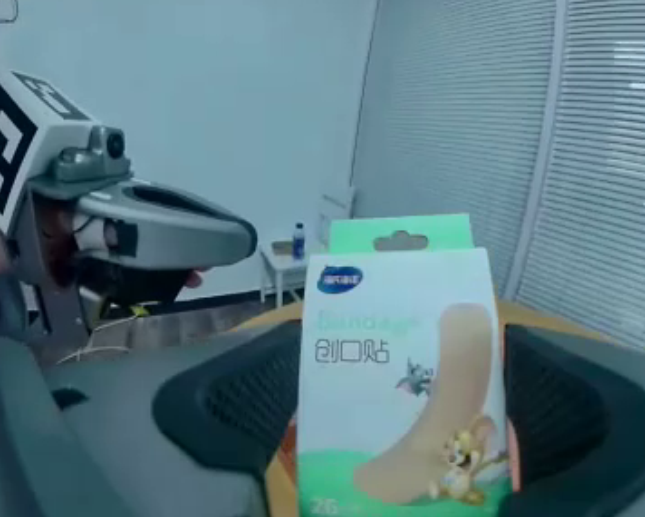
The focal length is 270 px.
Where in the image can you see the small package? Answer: (399, 372)
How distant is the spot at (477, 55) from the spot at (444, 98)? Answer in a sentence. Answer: The distance is about 23.1cm.
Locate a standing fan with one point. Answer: The camera can't see the standing fan from here.
